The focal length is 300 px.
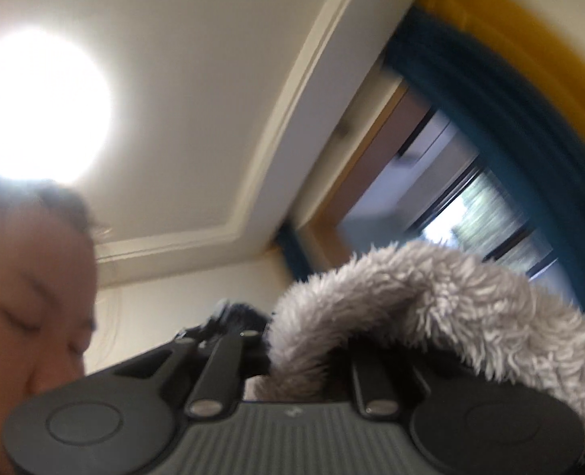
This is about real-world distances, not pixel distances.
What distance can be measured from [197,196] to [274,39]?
1.052m

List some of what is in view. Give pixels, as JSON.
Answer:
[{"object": "ceiling lamp", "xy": [37, 105]}]

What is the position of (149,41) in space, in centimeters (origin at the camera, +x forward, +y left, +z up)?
(91.0, 58.3, 81.3)

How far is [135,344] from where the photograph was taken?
5.367ft

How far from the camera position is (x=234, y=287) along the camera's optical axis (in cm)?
216.5

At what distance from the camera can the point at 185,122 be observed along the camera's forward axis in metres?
1.333

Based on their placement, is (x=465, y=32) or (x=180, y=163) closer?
(x=465, y=32)

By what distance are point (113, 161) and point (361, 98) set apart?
1408 mm

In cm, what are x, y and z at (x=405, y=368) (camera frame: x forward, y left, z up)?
(6.7, -3.0, -3.4)

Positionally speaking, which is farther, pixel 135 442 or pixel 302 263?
pixel 302 263

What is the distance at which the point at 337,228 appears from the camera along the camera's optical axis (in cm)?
223.0

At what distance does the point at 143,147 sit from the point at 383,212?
6.955 ft

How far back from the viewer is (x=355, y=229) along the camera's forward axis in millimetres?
2432

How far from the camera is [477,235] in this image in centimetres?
213.0

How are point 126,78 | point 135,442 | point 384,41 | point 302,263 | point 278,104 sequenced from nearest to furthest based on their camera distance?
point 135,442 < point 126,78 < point 384,41 < point 278,104 < point 302,263

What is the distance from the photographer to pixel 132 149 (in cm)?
128.4

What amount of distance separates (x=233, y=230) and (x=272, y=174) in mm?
573

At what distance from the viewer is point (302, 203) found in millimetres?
2255
